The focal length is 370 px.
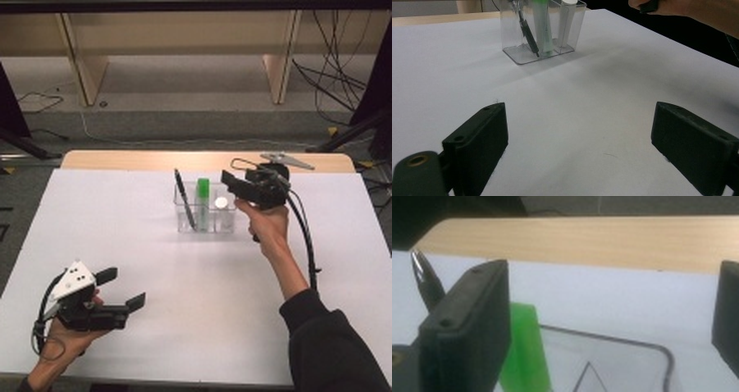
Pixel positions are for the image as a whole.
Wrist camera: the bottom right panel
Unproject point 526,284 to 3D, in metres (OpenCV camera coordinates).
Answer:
(-0.036, -0.010, 0.360)

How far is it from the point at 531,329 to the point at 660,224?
26.4cm

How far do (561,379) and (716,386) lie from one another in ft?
0.34

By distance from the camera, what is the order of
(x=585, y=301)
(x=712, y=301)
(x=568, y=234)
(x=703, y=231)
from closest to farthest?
(x=712, y=301) < (x=585, y=301) < (x=703, y=231) < (x=568, y=234)

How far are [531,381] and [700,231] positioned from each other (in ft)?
0.83

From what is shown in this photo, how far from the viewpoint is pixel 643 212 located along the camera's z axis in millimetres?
1501

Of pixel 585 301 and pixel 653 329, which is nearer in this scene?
pixel 653 329

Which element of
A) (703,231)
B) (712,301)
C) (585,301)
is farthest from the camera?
(703,231)

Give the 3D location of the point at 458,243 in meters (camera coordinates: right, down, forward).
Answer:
(-0.145, -0.070, 0.510)

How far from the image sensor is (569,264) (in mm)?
392

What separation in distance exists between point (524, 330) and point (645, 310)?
5.95 inches

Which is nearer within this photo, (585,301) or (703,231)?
(585,301)

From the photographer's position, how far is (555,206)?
5.879ft

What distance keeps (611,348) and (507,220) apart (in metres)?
0.29

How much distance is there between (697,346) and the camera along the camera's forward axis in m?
0.25

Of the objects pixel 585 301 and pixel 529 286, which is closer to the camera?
pixel 585 301

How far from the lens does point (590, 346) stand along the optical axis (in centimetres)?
28.1

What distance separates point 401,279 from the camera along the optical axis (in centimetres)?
45.2

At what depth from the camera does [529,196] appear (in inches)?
76.74

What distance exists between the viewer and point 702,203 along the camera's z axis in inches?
55.76

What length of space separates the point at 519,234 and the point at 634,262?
173mm

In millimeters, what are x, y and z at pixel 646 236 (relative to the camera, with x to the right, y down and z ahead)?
(83, -59, 373)

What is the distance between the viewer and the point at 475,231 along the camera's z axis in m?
0.52
